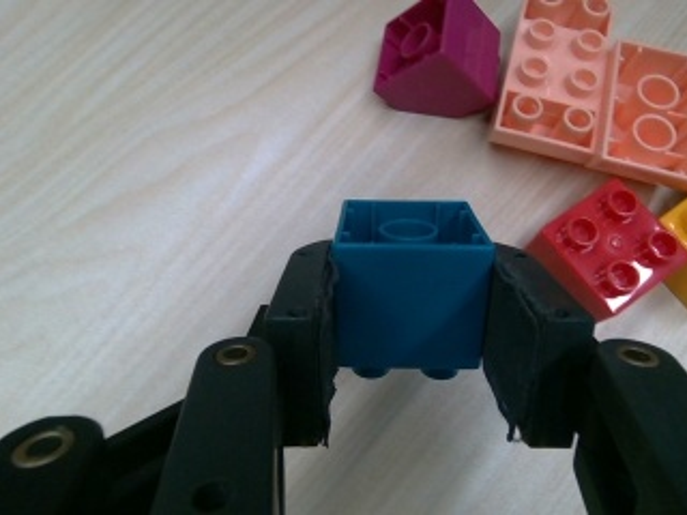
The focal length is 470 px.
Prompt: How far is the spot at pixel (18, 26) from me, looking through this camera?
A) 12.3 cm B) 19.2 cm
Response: B

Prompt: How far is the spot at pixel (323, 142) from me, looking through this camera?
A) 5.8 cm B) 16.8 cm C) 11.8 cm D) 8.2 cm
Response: B

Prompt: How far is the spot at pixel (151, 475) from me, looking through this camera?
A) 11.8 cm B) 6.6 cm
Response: B

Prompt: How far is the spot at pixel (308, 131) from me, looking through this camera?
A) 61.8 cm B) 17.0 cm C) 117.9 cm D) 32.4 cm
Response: B

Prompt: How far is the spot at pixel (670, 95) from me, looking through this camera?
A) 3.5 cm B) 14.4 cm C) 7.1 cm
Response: B

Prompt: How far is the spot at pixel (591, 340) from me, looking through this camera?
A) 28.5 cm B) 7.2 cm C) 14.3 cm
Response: B

